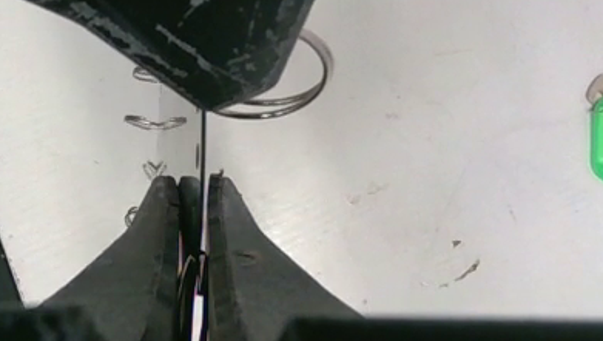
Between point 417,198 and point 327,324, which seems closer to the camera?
point 327,324

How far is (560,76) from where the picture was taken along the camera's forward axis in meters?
0.404

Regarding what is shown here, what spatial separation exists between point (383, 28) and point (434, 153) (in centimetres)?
7.7

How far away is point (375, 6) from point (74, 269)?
0.225 meters

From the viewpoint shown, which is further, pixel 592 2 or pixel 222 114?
pixel 592 2

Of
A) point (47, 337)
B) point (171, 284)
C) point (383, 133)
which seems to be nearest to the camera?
point (47, 337)

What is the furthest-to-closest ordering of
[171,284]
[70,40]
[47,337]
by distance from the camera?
[70,40]
[171,284]
[47,337]

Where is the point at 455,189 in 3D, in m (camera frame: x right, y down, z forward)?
(0.084, 0.009, 0.391)

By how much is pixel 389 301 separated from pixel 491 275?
5.9cm

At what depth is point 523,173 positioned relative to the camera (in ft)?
1.305

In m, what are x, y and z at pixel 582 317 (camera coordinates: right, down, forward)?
(0.150, 0.078, 0.397)

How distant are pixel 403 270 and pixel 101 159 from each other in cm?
17.7

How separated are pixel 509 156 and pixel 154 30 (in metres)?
0.339

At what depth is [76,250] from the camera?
354mm

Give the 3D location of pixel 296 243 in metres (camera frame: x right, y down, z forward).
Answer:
(-0.004, 0.039, 0.375)

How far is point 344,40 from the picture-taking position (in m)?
0.385

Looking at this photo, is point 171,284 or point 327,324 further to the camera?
point 171,284

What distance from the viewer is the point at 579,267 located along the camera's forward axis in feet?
1.310

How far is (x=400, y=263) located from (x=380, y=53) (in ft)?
0.387

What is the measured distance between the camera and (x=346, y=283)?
0.378 meters

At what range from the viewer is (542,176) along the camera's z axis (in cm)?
39.9

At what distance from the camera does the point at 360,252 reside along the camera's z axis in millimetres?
380

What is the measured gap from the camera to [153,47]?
8.9 cm
